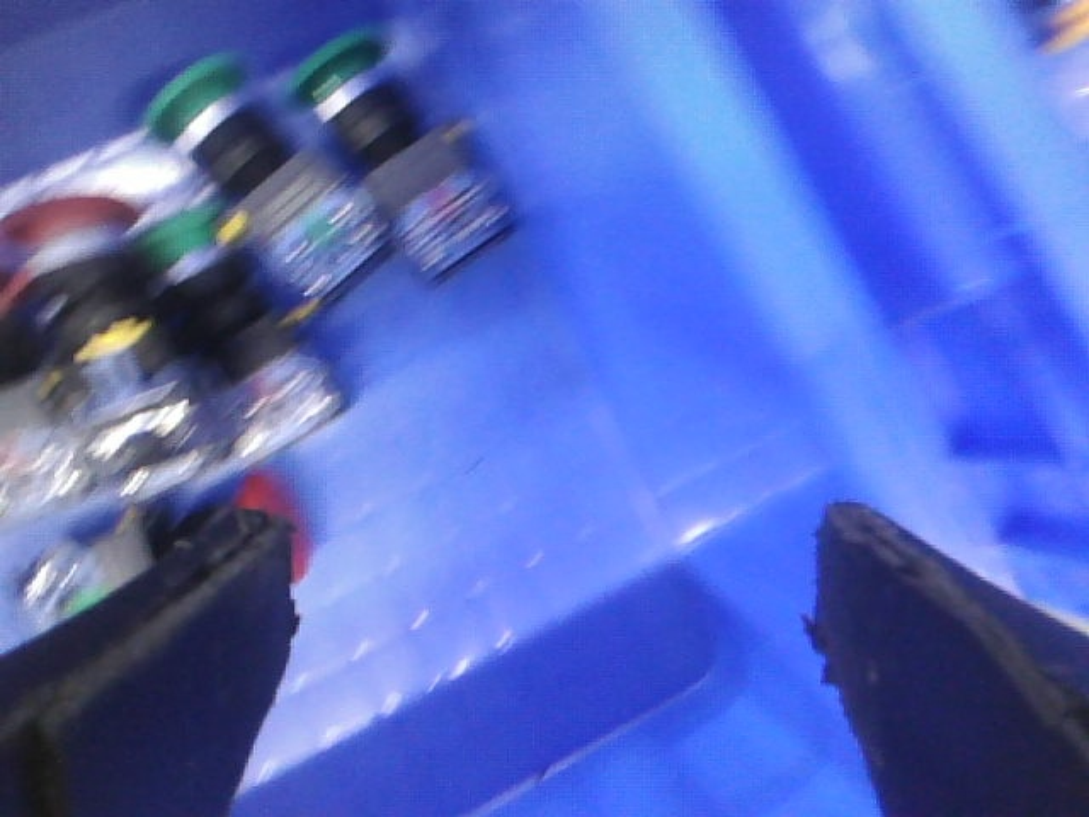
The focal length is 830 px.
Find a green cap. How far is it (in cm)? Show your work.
Pixel: (213, 77)
Edges: (149, 129), (235, 60)
Size in the image = sqrt((235 - 149)^2 + (129 - 60)^2) = 110 px
Real size: about 3.4 cm
Distance from the camera = focal length * real size / size in the image = 830 * 3.4 / 110 = 25.7 cm
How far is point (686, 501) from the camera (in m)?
0.275
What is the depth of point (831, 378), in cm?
15.2
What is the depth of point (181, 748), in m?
0.084
